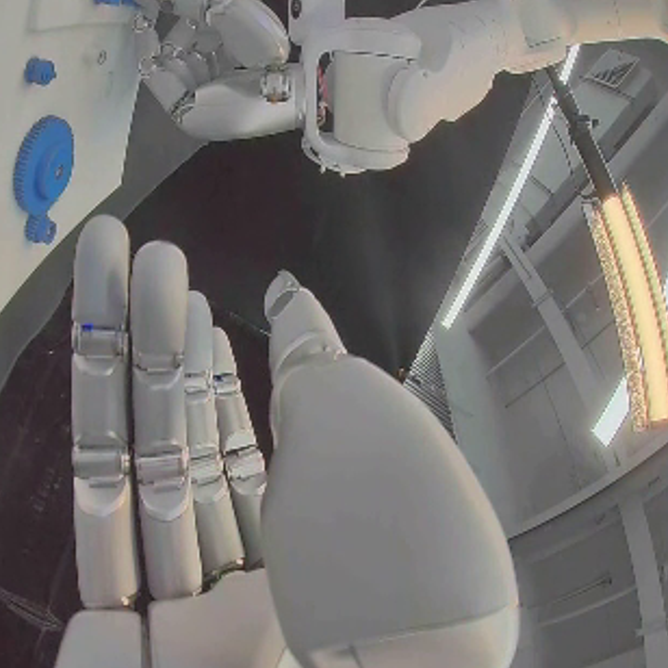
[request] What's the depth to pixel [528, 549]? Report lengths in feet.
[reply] Approximately 5.2 feet
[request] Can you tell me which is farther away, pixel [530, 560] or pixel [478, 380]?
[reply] Pixel [478, 380]
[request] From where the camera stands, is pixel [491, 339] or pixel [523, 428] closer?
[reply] Pixel [523, 428]
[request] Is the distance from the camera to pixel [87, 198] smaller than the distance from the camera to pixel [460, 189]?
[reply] Yep
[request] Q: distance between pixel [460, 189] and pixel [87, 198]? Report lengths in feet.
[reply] Approximately 3.7 feet
